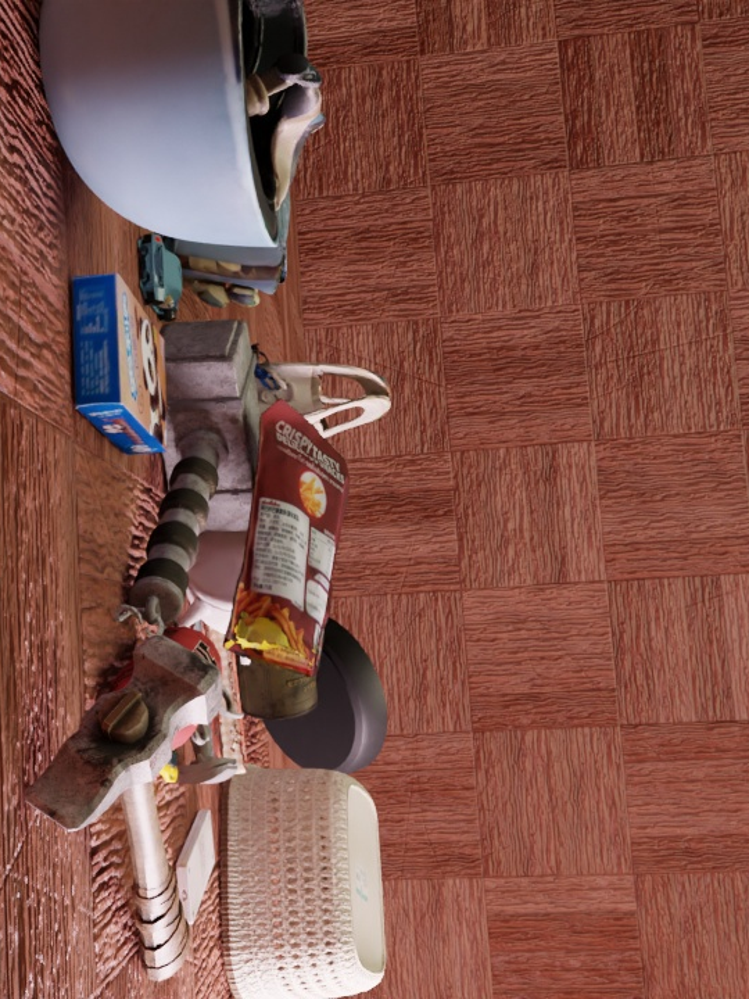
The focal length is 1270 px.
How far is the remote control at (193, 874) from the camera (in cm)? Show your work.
Edge pixels: (212, 814), (182, 911)
Real size parallel to the image plane ≈ 8.6 cm
Apparent size = √((212 − 182)² + (911 − 814)²) = 102 px
Distance = focal length × real size ÷ apparent size = 1270 × 8.6 ÷ 102 = 107.1 cm
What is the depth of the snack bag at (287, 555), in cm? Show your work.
Edge pixels: (303, 415), (264, 661)
Real size parallel to the image plane ≈ 20.7 cm
Apparent size = √((303 − 264)² + (661 − 415)²) = 249 px
Distance = focal length × real size ÷ apparent size = 1270 × 20.7 ÷ 249 = 105.6 cm
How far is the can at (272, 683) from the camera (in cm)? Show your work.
Edge pixels: (238, 686), (317, 686)
Real size parallel to the image plane ≈ 9.1 cm
Apparent size = 317 − 238 = 79 px
Distance = focal length × real size ÷ apparent size = 1270 × 9.1 ÷ 79 = 146.3 cm
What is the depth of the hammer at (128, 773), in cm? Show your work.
Edge pixels: (200, 651), (149, 976)
Real size parallel to the image plane ≈ 19.8 cm
Apparent size = √((200 − 149)² + (976 − 651)²) = 329 px
Distance = focal length × real size ÷ apparent size = 1270 × 19.8 ÷ 329 = 76.4 cm
